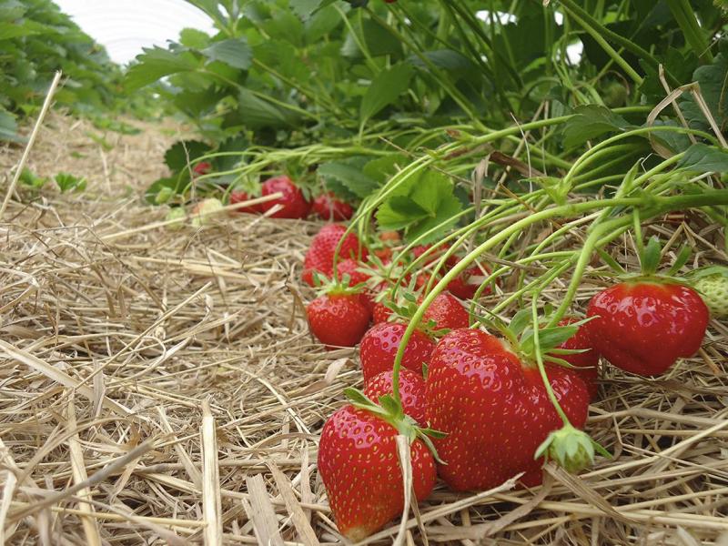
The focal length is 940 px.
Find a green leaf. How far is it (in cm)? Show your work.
Pixel: (421, 207)
Edges: (378, 221), (454, 196)
Apparent size = sqrt((454 - 378)^2 + (221 - 196)^2) = 80 px
Physical size: about 3.9 cm
Distance from the camera = focal length * physical size / apparent size = 940 * 3.9 / 80 = 45.8 cm
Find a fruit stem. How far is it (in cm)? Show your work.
Pixel: (543, 367)
Edges: (533, 295), (565, 426)
Apparent size = sqrt((565 - 533)^2 + (426 - 295)^2) = 135 px
Physical size: about 4.0 cm
Distance from the camera = focal length * physical size / apparent size = 940 * 4.0 / 135 = 27.9 cm
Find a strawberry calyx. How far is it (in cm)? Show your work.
Pixel: (528, 338)
Edges: (479, 319), (588, 349)
Apparent size = sqrt((588 - 479)^2 + (349 - 319)^2) = 113 px
Physical size: about 3.6 cm
Distance from the camera = focal length * physical size / apparent size = 940 * 3.6 / 113 = 29.9 cm
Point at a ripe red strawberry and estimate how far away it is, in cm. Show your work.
Pixel: (494, 409)
Edges: (445, 337), (540, 482)
Apparent size = sqrt((540 - 445)^2 + (482 - 337)^2) = 173 px
Physical size: about 5.4 cm
Distance from the camera = focal length * physical size / apparent size = 940 * 5.4 / 173 = 29.3 cm
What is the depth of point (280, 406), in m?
0.381
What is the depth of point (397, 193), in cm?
45.1
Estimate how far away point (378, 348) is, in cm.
35.7
